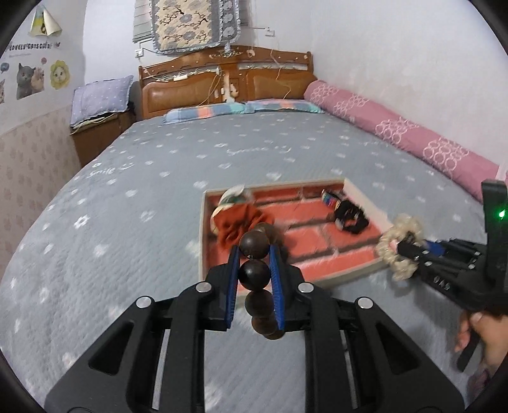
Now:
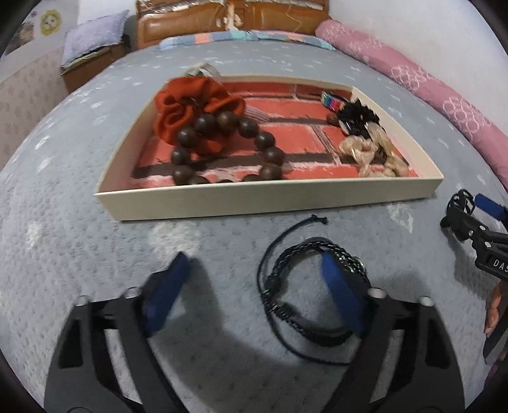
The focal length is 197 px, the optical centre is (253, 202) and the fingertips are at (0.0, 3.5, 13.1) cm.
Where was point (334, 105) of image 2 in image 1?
[332, 204]
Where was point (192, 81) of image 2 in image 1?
[238, 209]
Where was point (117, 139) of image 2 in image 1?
[179, 244]
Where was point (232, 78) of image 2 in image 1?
[256, 189]
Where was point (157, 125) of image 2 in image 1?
[221, 241]
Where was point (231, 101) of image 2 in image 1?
[263, 217]
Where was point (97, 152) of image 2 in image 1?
[163, 253]
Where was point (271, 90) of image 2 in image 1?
[285, 194]
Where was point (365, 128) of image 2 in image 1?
[354, 219]
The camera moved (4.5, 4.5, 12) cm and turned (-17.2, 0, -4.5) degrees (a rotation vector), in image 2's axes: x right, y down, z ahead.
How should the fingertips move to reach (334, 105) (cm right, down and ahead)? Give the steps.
In image 1: (332, 204)
Lens distortion: too large to triangulate
Estimated depth ≈ 24.9 cm
Right of the camera ≈ 12.0 cm
Down from the camera ≈ -14.3 cm
From the fingertips = (right, down, depth) - fingertips = (12.0, -14.3, 24.9) - (0.0, 3.5, 13.1) = (12.0, -17.8, 11.8) cm
Would closing now pinch that exact spot? no
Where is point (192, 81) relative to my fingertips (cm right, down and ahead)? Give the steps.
In image 1: (238, 209)
Lens distortion: too large to triangulate
Estimated depth ≈ 15.9 cm
Right of the camera ≈ -6.0 cm
Down from the camera ≈ -11.8 cm
From the fingertips = (right, down, depth) - fingertips = (-6.0, -11.8, 15.9) - (0.0, 3.5, 13.1) = (-6.0, -15.3, 2.8) cm
Would closing now pinch that exact spot? no
